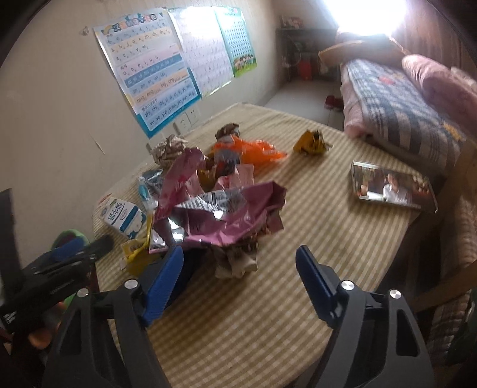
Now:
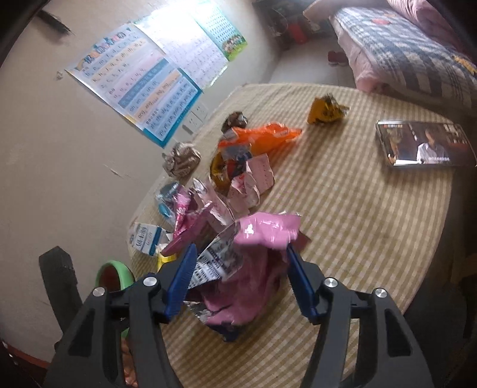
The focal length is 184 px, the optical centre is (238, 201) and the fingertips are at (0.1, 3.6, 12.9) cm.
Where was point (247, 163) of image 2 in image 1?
[235, 167]
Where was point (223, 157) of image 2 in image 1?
[214, 157]
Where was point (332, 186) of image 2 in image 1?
[302, 204]
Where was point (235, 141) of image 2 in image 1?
[230, 146]
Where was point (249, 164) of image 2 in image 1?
[237, 168]
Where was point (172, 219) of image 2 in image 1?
[149, 202]
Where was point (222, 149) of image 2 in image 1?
[217, 150]
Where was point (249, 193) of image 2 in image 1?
[232, 192]
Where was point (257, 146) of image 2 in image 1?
[246, 157]
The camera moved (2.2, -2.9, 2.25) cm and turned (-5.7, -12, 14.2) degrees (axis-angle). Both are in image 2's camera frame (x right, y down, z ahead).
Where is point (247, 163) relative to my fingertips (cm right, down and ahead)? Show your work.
In image 1: (235, 167)
Lens distortion: small
With the camera's turn undone = (235, 167) rotated by (5.7, 12, -14.2) degrees = (263, 144)
Shift in y = 144 − 163 = -19 px
Pixels from centre = 144 − 201 = -57 px
Depth = (focal length × move down − pixels from centre × move ahead) ÷ shift = (184 × (-2.9) − (-57) × 2.25) ÷ (-19) = (-533.6 − (-128.25)) ÷ (-19) = -405.35 ÷ (-19) = 21.3 cm
Right of the camera = (x − centre x) × depth ÷ focal length = (247 − 238) × 21.3 ÷ 184 = 1.0 cm
Down from the camera = (y − centre y) × depth ÷ focal length = (163 − 201) × 21.3 ÷ 184 = -4.4 cm
From the fingertips = (right, down, depth) − fingertips = (1.0, -4.4, 21.3) − (0.1, 3.6, 12.9) = (0.9, -8.0, 8.4) cm
Is that point where the fingertips would close? no
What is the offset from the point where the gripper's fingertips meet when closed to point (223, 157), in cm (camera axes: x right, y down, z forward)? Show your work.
In image 1: (214, 157)
Lens distortion: small
With the camera's turn undone = (214, 157) rotated by (5.7, 12, -14.2) degrees = (240, 141)
Shift in x = 240 − 223 = 17 px
Pixels from centre = 240 − 238 = 2 px
Depth = (focal length × move right − pixels from centre × move ahead) ÷ shift = (184 × 2.2 − 2 × 2.25) ÷ 17 = (404.8 − 4.5) ÷ 17 = 400.3 ÷ 17 = 23.5 cm
Right of the camera ≈ -2.1 cm
Down from the camera ≈ -5.8 cm
From the fingertips = (right, down, depth) − fingertips = (-2.1, -5.8, 23.5) − (0.1, 3.6, 12.9) = (-2.2, -9.4, 10.6) cm
Is that point where the fingertips would close? no
